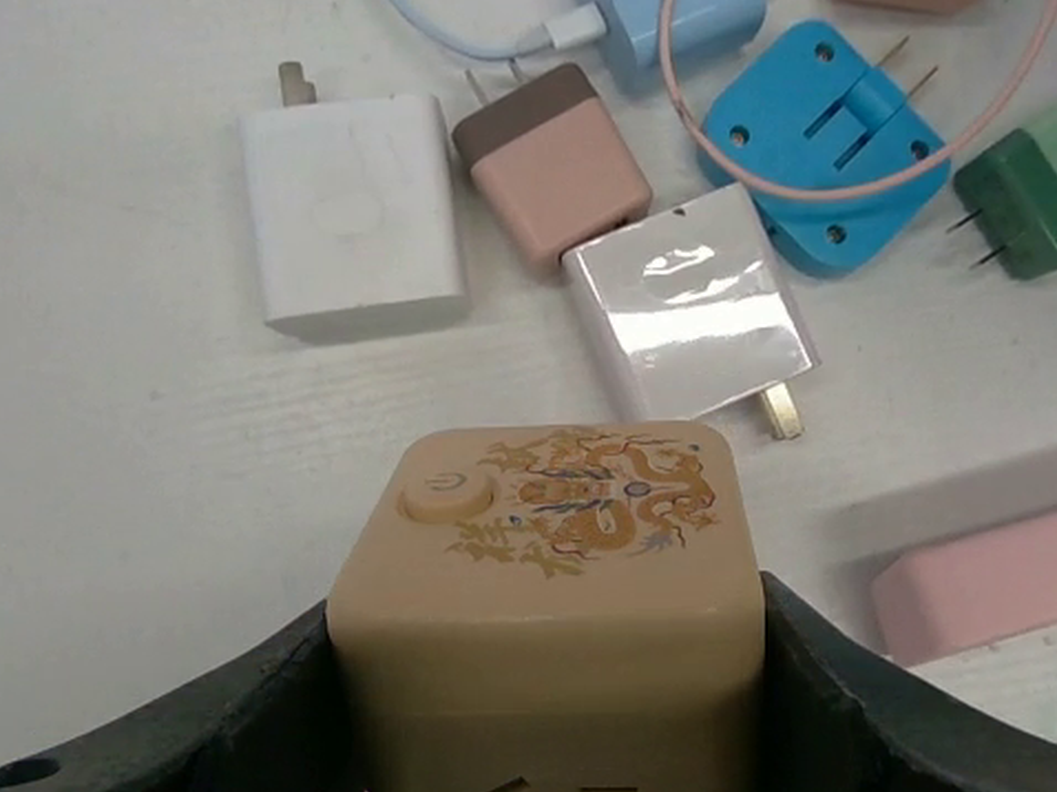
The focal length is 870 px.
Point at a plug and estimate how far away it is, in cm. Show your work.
Position in the image: (348, 178)
Endpoints: (339, 102), (370, 335)
Size in the image = √((370 - 339)² + (335 - 102)²) = 235 px
Physical size ≈ 6.1 cm
Depth = focal length · physical size / size in the image = 870 · 6.1 / 235 = 22.6 cm
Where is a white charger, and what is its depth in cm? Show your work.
Position in the image: (686, 310)
Endpoints: (605, 373), (792, 299)
Size in the image = √((792 - 605)² + (373 - 299)²) = 201 px
Physical size ≈ 5.5 cm
Depth = focal length · physical size / size in the image = 870 · 5.5 / 201 = 23.8 cm
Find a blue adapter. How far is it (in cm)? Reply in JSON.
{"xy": [810, 118], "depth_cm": 24.7}
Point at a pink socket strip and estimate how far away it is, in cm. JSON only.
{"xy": [1002, 582], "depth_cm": 21.9}
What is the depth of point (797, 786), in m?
0.106
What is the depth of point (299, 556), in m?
0.249
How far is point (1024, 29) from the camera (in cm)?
26.9
